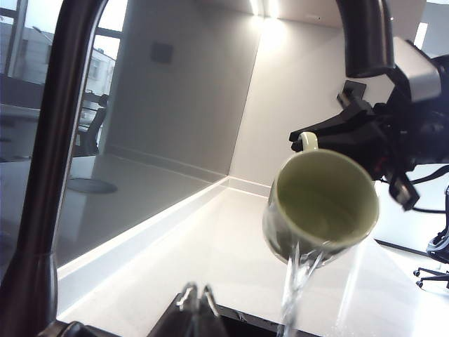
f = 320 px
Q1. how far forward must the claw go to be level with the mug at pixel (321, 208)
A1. 20 cm.

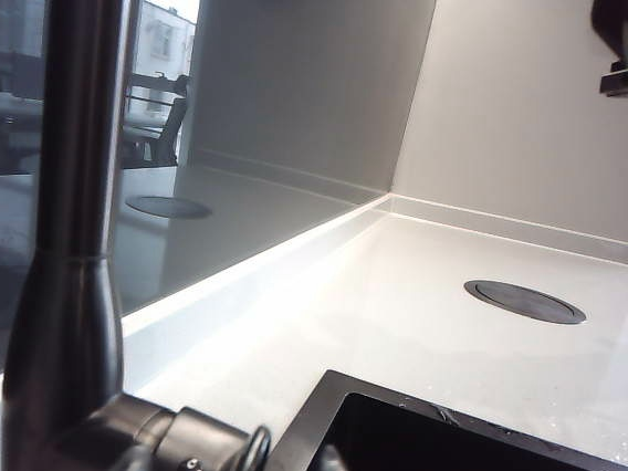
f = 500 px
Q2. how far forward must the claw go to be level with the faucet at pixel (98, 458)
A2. 5 cm.

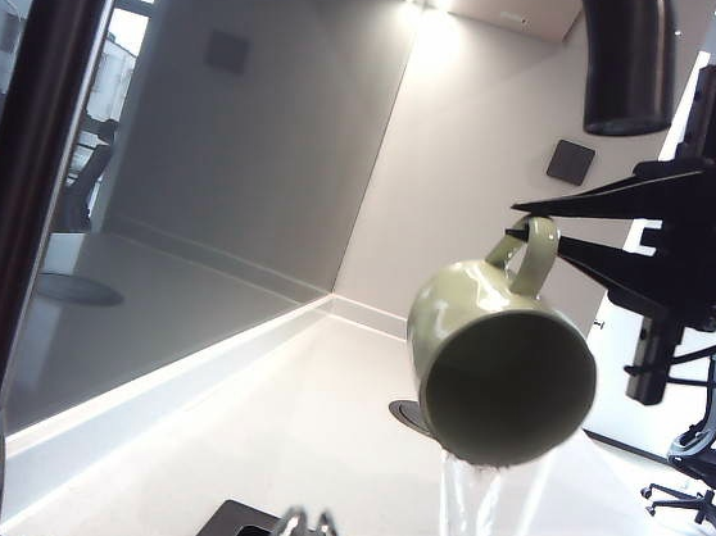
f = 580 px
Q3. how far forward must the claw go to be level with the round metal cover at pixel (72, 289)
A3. 30 cm.

